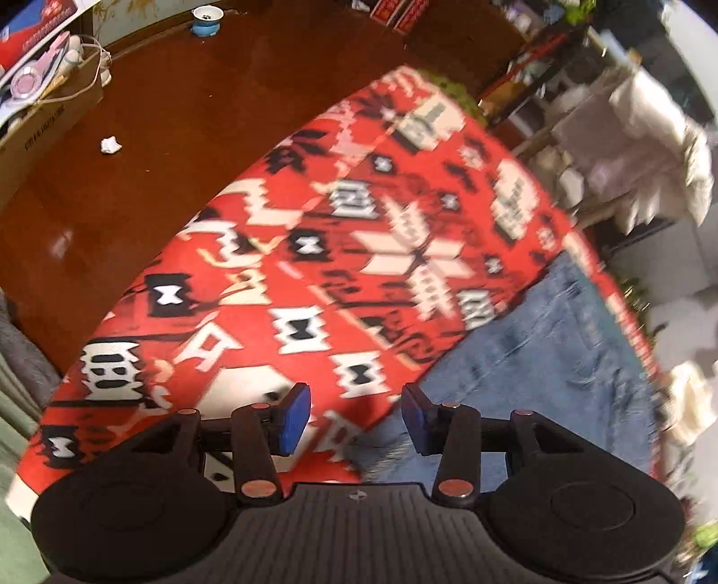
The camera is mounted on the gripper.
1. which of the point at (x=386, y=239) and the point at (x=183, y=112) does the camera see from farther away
The point at (x=183, y=112) is further away.
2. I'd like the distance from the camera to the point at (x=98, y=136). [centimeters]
Estimated at 60.3cm.
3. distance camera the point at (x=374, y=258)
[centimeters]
22.5cm or so.
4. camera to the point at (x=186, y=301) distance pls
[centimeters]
Somewhere near 16.4cm.
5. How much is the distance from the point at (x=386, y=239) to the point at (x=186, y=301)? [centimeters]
They're about 14.1cm apart.
